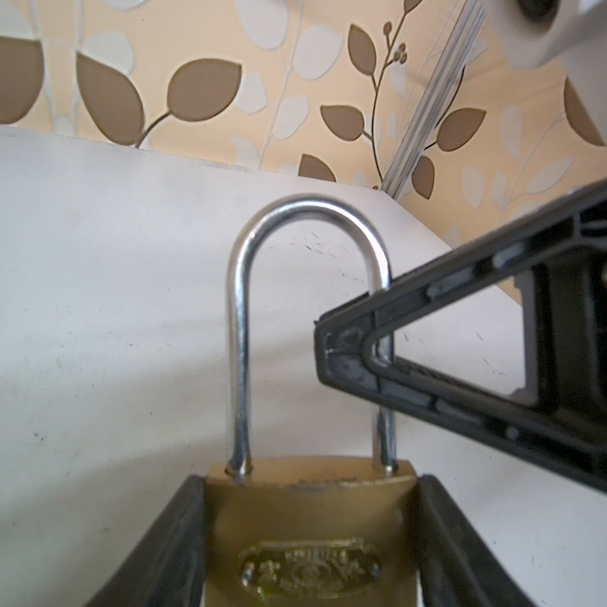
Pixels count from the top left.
Operator: Lateral offset, tool tip to the large brass padlock at (300, 570) (cm)?
Robot: 0.2 centimeters left
Operator: How far back from the lens is the large brass padlock at (300, 570)?
1: 2.9 centimeters
2: 4.6 centimeters
3: 7.3 centimeters
4: 11.5 centimeters
Robot: 3
